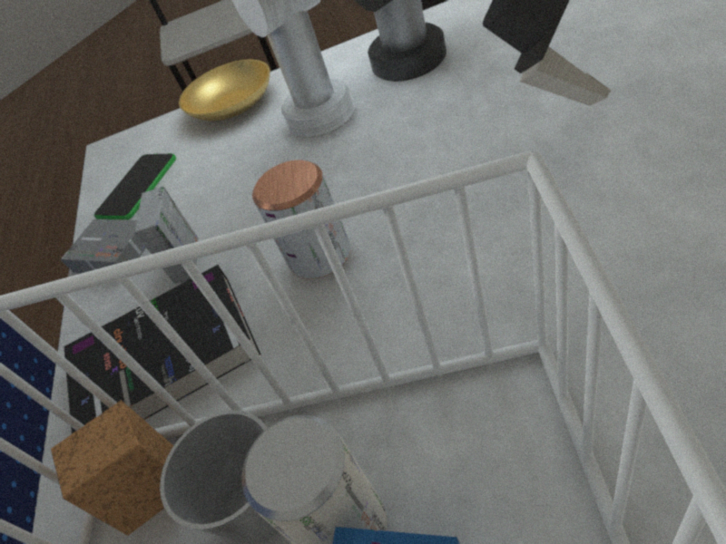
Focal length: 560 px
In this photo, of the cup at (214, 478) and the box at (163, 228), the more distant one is the box.
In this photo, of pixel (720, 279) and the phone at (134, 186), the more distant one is the phone at (134, 186).
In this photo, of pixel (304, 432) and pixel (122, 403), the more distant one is pixel (122, 403).
